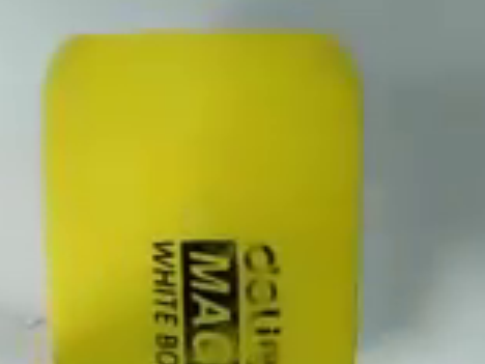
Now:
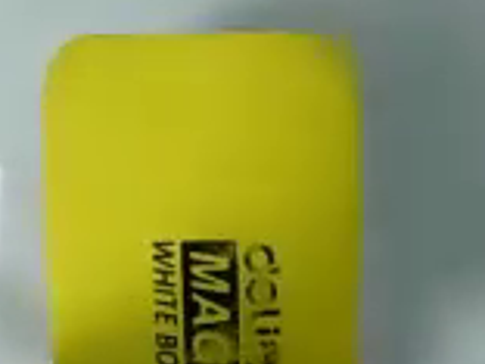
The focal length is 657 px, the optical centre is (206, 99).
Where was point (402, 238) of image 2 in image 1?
out of view
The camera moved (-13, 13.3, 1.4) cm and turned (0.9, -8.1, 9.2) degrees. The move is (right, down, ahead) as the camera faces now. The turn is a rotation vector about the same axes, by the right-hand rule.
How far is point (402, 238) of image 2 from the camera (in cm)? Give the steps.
Match in image 1: out of view, so can't triangulate
Depth ≈ 16.6 cm
